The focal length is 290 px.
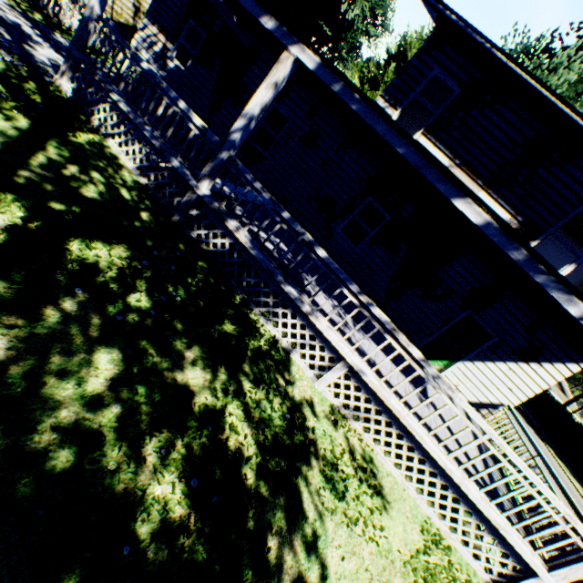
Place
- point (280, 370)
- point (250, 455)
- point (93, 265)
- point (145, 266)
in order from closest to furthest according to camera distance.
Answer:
point (250, 455) → point (93, 265) → point (145, 266) → point (280, 370)

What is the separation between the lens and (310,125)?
10.3m

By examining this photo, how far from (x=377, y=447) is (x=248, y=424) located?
129 inches

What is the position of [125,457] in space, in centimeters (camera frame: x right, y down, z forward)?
(-165, 165, 289)

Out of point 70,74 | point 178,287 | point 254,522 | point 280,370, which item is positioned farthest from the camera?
point 70,74

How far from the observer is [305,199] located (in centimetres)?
1077

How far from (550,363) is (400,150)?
8.47m

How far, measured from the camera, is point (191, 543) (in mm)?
2783

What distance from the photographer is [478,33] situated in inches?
287

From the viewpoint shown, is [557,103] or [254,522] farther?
[557,103]

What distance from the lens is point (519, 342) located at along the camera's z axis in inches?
355

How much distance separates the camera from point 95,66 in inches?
281

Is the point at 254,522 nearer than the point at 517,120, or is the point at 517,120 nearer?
the point at 254,522

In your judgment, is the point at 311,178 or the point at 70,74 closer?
the point at 70,74

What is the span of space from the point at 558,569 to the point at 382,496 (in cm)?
321

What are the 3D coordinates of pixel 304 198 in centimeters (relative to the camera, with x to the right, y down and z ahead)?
(49, -345, 1077)

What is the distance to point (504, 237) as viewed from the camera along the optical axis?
15.1 ft

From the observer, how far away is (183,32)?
37.9ft

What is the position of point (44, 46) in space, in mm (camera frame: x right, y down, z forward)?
(-7530, -7474, 8875)

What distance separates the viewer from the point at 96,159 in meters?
6.41

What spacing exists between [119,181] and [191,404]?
534 cm

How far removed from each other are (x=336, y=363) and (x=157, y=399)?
3598 millimetres

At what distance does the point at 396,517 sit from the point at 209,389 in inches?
159
